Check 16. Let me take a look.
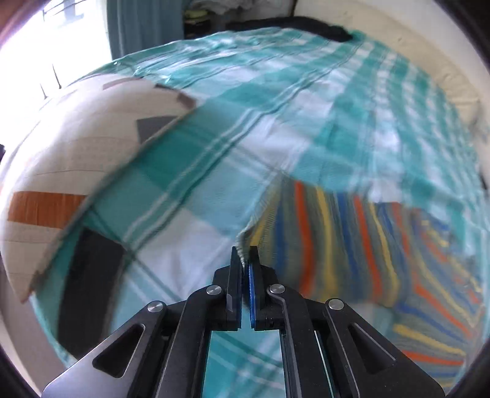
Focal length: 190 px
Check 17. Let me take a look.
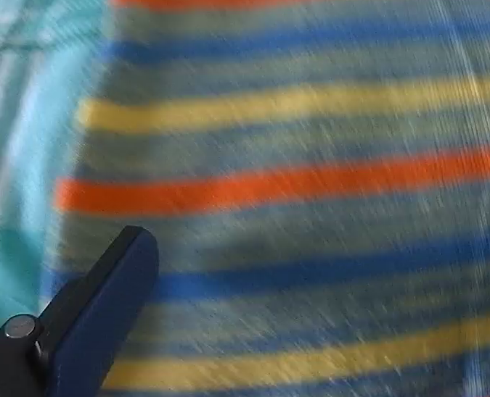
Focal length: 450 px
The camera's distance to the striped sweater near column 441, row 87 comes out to 0.132 m.
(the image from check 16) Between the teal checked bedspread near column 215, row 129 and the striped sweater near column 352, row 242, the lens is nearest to the striped sweater.
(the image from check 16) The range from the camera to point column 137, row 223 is 0.166 m.
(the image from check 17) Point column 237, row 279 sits 0.124 m from the camera.
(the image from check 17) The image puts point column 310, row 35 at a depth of 0.147 m.
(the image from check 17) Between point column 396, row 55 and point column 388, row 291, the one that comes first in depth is point column 388, row 291.
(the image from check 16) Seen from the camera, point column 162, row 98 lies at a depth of 0.203 m.
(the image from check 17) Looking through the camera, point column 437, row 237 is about 0.118 m away.
